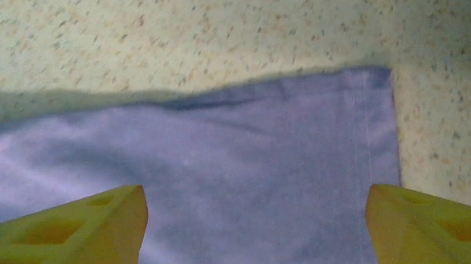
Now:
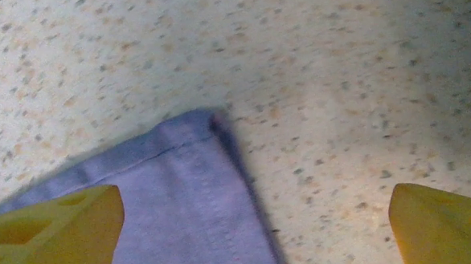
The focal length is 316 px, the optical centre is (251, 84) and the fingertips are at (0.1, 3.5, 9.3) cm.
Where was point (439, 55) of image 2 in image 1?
out of view
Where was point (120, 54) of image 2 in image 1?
[274, 22]
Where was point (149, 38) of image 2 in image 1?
[296, 13]
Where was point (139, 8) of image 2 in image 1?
out of view
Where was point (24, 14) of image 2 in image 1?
out of view
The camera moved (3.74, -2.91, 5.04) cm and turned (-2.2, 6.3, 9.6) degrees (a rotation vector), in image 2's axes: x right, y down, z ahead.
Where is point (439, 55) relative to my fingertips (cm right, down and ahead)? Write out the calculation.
In image 1: out of view, so can't triangulate
Estimated depth ≈ 11.5 cm
Right of the camera = (x - centre x) * depth / focal length = (439 - 251) * 11.5 / 316 = 6.8 cm
Down from the camera = (y - centre y) * depth / focal length = (55 - 84) * 11.5 / 316 = -1.1 cm
From the fingertips = (right, down, depth) - fingertips = (6.8, -1.1, 11.5) - (0.1, 3.5, 9.3) = (6.7, -4.6, 2.2) cm
Would the fingertips close on that exact spot? no
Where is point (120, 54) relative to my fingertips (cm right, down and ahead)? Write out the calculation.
In image 1: (274, 22)
Lens distortion: small
With the camera's turn undone = (274, 22) rotated by (2.2, -6.3, -9.6) degrees = (228, 9)
Shift in x = 228 - 120 = 108 px
Pixels from centre = 228 - 251 = -23 px
Depth = (focal length * move right - pixels from centre * move ahead) / shift = (316 * 3.74 - (-23) * 5.04) / 108 = (1181.84 - (-115.92)) / 108 = 1297.76 / 108 = 12.0 cm
Right of the camera = (x - centre x) * depth / focal length = (120 - 251) * 12.0 / 316 = -5.0 cm
Down from the camera = (y - centre y) * depth / focal length = (54 - 84) * 12.0 / 316 = -1.1 cm
From the fingertips = (right, down, depth) - fingertips = (-5.0, -1.1, 12.0) - (0.1, 3.5, 9.3) = (-5.1, -4.6, 2.7) cm
Would the fingertips close on that exact spot? no
